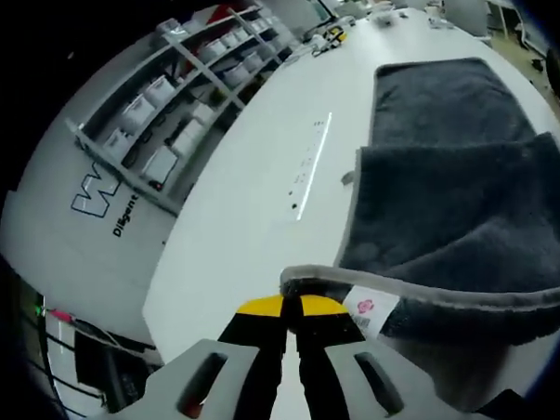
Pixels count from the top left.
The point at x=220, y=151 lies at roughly 788 mm from the camera.
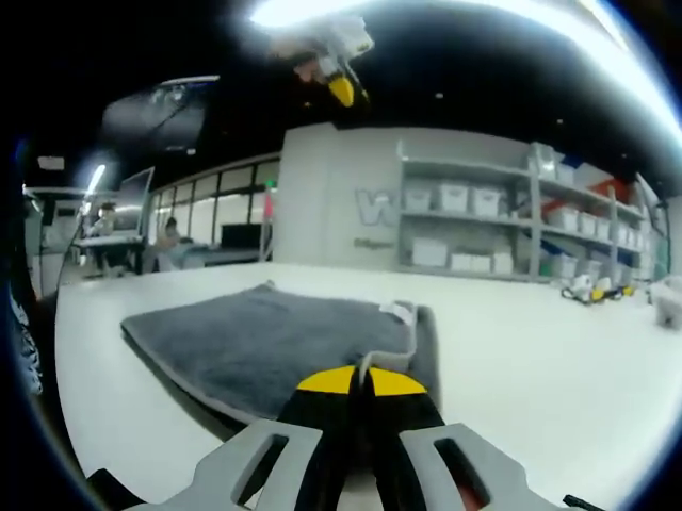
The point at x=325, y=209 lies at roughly 2890 mm from the camera.
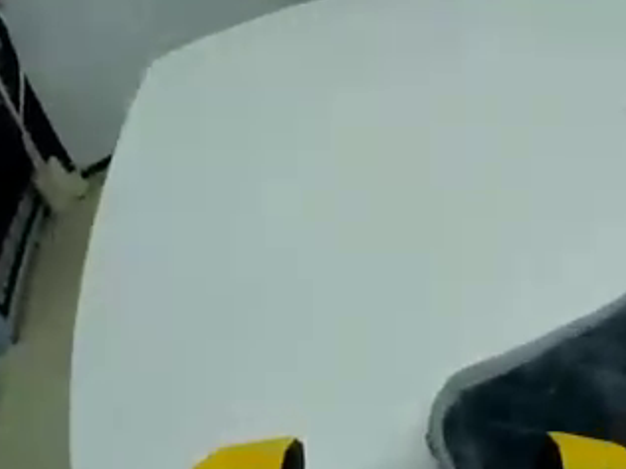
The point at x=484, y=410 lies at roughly 138 mm from the camera.
